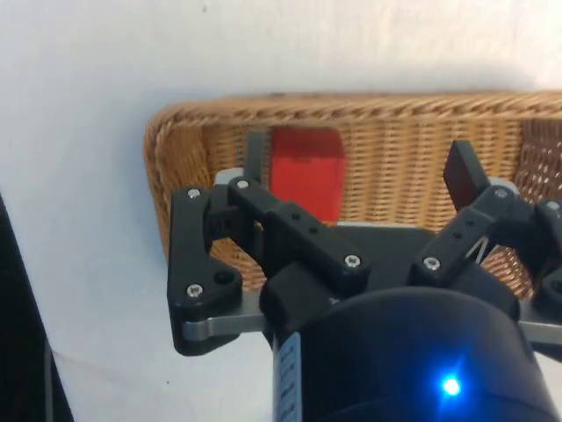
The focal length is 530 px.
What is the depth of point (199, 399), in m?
0.621
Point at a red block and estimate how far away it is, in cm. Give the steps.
Location: (307, 176)
Edges: (271, 172), (344, 175)
Size in the image = √((344 − 271)² + (175 − 172)²) = 73 px
Real size ≈ 4.9 cm
Distance from the camera = focal length × real size ÷ size in the image = 530 × 4.9 ÷ 73 = 35.6 cm
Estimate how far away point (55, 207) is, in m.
0.458
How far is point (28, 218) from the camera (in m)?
0.467
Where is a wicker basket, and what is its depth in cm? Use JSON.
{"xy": [397, 136], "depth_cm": 39.8}
